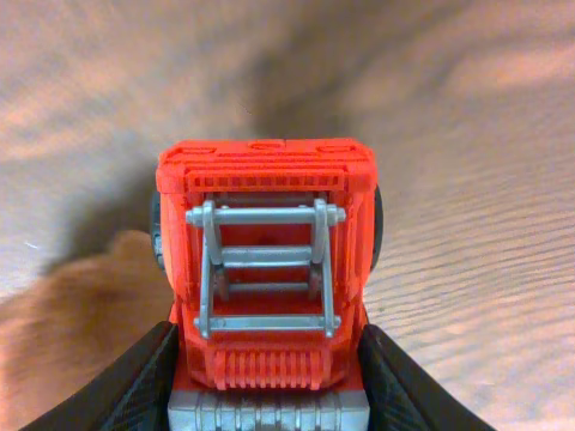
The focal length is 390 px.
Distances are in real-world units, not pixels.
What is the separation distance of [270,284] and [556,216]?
0.178m

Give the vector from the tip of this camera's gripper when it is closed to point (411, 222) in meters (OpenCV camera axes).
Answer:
(0.067, -0.031, 0.102)

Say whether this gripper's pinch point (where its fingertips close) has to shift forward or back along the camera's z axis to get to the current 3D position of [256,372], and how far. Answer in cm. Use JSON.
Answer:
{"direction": "back", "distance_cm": 1.8}

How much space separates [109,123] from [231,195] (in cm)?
13.4

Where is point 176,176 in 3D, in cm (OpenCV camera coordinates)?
(-2.2, -0.8, 7.5)

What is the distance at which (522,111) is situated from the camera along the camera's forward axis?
0.188m

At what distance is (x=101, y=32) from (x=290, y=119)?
0.097 meters

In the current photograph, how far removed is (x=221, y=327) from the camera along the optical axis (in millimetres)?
76

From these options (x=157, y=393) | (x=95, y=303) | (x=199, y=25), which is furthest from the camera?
(x=95, y=303)

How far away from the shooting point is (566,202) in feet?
0.648

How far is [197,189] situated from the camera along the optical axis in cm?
7.6

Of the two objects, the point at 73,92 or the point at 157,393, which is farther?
the point at 73,92

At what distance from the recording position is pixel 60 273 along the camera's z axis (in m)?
0.196

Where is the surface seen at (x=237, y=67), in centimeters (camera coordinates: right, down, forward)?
(-2.3, -6.9, 17.9)

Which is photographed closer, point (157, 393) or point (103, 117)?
point (157, 393)

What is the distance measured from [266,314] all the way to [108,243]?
0.469 feet

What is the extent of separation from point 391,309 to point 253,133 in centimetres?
11.4

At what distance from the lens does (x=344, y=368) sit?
0.082 meters

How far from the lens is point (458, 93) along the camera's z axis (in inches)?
7.30

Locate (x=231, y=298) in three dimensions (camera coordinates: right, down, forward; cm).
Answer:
(-1.2, 1.8, 8.4)

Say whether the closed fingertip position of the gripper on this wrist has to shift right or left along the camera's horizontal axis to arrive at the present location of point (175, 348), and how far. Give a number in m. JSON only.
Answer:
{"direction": "left", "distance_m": 0.020}

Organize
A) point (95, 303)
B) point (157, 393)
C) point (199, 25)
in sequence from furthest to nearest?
point (95, 303) > point (199, 25) > point (157, 393)

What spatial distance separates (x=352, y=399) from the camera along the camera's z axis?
8.2 centimetres

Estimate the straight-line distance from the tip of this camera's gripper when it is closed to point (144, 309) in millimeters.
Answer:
128

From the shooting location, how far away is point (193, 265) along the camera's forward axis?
3.12 inches

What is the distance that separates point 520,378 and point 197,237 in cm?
21.5

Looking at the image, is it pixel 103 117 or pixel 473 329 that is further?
pixel 473 329
